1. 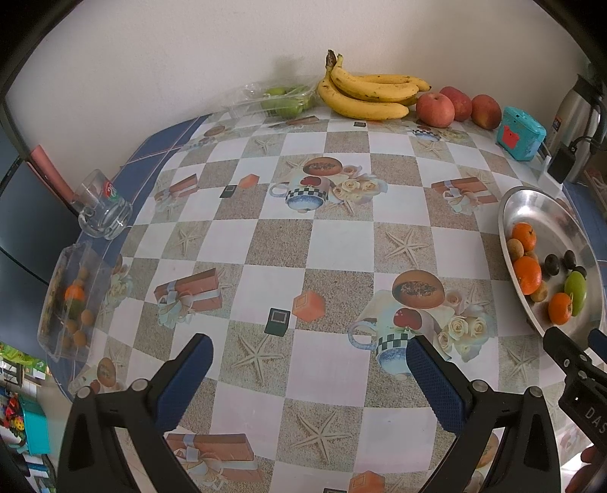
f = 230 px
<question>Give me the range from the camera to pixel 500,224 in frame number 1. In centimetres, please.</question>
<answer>I'd estimate 18.0 centimetres.</answer>
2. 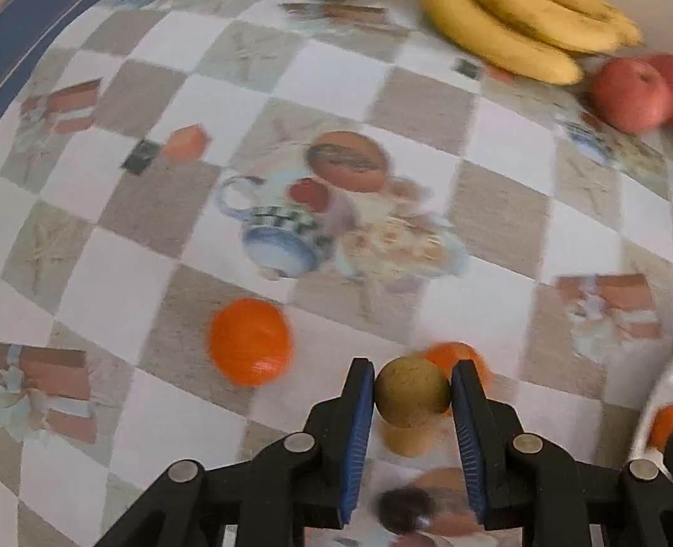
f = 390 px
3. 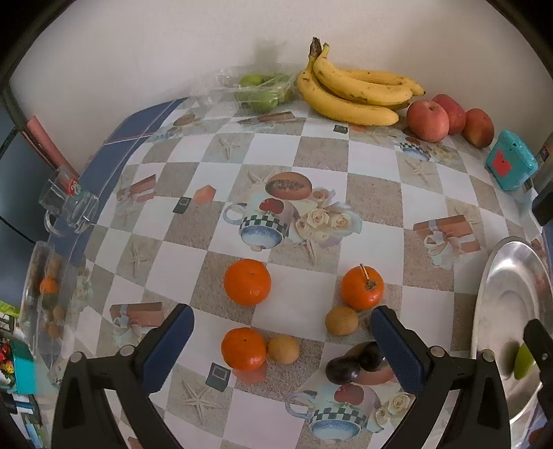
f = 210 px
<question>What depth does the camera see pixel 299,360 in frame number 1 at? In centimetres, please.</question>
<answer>It's about 18.7 centimetres away.</answer>
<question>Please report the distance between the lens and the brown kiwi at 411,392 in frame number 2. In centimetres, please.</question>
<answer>10.7 centimetres.</answer>
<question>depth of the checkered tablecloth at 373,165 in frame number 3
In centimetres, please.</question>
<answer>Roughly 23.0 centimetres from the viewpoint.</answer>
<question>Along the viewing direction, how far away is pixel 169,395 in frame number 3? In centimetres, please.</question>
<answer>The depth is 15.0 centimetres.</answer>
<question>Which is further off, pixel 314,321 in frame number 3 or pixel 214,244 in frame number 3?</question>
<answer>Pixel 214,244 in frame number 3 is further away.</answer>
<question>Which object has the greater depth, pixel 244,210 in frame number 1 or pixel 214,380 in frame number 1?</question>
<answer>The farther one is pixel 244,210 in frame number 1.</answer>
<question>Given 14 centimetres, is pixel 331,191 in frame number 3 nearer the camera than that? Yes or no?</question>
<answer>no</answer>
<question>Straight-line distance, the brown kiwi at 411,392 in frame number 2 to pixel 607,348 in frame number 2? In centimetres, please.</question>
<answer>Looks like 17.3 centimetres.</answer>
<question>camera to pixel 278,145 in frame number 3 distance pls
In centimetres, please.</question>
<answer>About 26.3 centimetres.</answer>
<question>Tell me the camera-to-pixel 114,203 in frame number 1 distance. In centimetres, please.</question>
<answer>Looks like 29.4 centimetres.</answer>
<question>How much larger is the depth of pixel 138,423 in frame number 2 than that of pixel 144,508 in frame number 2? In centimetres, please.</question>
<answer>11.6 centimetres, approximately.</answer>
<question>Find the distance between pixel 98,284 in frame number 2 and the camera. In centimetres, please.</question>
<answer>Approximately 19.3 centimetres.</answer>
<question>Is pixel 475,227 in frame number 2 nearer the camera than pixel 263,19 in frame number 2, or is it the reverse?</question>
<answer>Pixel 475,227 in frame number 2 sits closer.</answer>
